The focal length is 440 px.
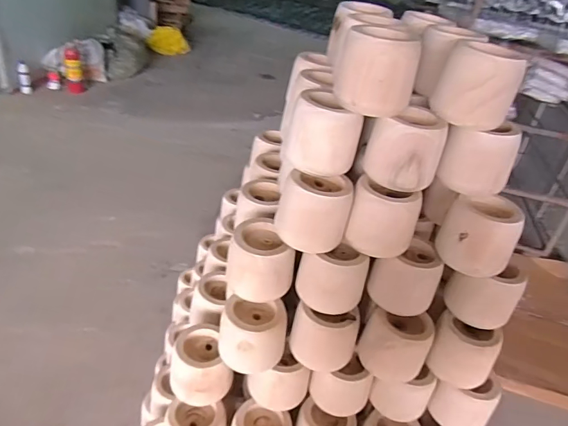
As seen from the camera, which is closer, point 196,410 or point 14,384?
point 196,410

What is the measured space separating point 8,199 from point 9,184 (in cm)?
11.7

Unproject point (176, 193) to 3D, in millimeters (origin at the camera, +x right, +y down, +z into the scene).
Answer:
(-612, -110, 2490)

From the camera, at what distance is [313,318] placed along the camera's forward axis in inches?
34.41

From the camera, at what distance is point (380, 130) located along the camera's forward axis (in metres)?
0.79

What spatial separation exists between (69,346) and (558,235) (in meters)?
2.27

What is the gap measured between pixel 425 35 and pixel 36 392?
1.58m

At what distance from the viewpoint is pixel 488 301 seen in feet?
2.89

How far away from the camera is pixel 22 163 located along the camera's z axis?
2329mm

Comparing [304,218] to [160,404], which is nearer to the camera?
[304,218]

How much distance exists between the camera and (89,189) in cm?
232.7

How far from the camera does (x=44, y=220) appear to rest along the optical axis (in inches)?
80.73

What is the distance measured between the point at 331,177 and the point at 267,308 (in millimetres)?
291

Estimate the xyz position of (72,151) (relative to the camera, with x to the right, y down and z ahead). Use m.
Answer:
(-1.243, -0.363, 2.578)

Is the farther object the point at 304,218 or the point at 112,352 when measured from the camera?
the point at 112,352

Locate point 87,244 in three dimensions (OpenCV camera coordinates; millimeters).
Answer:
(-911, 146, 2031)

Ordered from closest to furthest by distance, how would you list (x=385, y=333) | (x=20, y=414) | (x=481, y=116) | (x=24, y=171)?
(x=481, y=116)
(x=385, y=333)
(x=20, y=414)
(x=24, y=171)

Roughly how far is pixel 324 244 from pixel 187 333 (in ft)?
1.20

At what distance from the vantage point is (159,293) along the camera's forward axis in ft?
6.19

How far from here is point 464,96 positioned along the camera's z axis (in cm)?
73.9

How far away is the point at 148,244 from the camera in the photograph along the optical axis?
211.9cm

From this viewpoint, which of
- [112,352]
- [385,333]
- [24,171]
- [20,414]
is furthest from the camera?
[24,171]

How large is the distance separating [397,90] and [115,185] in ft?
6.68
